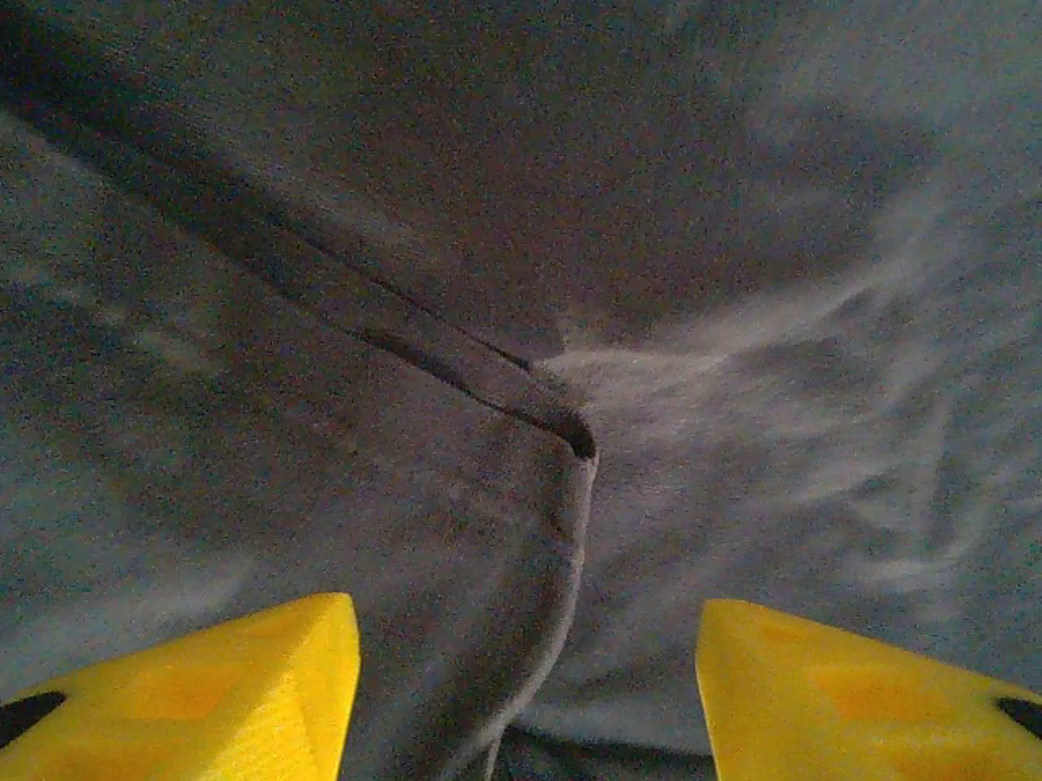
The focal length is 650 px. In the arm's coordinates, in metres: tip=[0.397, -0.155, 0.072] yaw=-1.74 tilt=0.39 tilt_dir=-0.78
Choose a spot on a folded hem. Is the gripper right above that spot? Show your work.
Folded hem: at (490, 373)
Where the gripper would land: (469, 512)
Gap right in the picture ≈ 0.005 m
Gap up in the picture ≈ 0.031 m
Picture right, in the arm's axes = (cos(yaw), sin(yaw)) = (cos(-1.74), sin(-1.74)) = (-0.168, -0.986)
Picture up, in the arm's axes = (-sin(yaw), cos(yaw)) = (0.986, -0.168)
Move = gap right × picture right + gap up × picture up = 0.005 × (-0.168, -0.986) + 0.031 × (0.986, -0.168) = (0.030, -0.010) m
Target = tip + move = (0.397, -0.155) + (0.030, -0.010) = (0.427, -0.165) m
Length of the move = √(0.030² + (-0.010)²) = 0.032 m
Lined up (within 0.02 m)? 0.032 ≥ 0.02, so no
